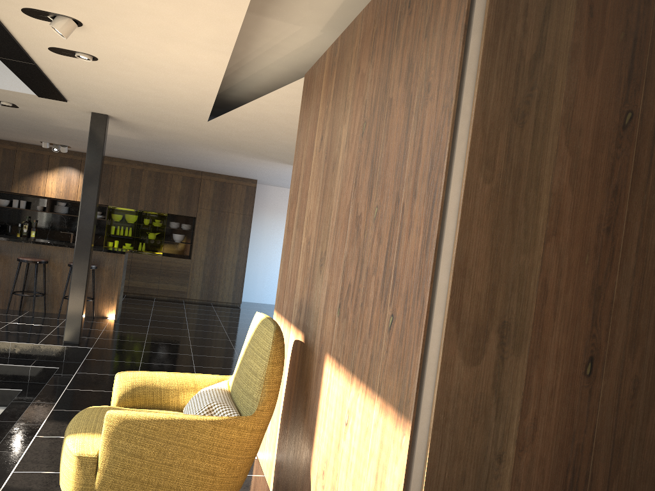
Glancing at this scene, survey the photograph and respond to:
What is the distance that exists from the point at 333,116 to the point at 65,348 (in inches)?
192

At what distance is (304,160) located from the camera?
3631 mm

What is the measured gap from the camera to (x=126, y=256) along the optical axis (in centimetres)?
890

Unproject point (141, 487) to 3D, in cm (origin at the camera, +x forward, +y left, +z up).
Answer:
(253, 83, -104)

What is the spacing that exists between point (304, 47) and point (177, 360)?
151 inches

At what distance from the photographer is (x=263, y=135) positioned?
6.62m

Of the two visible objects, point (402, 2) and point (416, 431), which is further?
point (402, 2)

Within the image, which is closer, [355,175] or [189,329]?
[355,175]

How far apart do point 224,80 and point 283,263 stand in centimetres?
259

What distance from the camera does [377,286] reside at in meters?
2.13

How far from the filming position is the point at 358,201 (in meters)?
2.47

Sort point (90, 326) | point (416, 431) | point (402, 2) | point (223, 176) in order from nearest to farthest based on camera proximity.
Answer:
point (416, 431), point (402, 2), point (90, 326), point (223, 176)

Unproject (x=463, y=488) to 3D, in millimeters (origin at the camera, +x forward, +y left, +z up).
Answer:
(1765, -423, -731)

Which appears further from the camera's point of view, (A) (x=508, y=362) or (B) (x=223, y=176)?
(B) (x=223, y=176)

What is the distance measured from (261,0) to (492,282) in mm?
2675

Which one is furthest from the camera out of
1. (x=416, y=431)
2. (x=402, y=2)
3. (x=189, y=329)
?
(x=189, y=329)

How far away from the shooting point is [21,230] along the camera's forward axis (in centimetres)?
1152

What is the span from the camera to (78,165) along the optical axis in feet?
36.1

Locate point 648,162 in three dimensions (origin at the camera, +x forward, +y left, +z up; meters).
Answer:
(1.89, -1.07, 0.30)

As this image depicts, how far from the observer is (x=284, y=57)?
4658 millimetres

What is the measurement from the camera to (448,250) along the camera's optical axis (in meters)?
1.73

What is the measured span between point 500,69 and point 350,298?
111 centimetres

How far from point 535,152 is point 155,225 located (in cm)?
1092
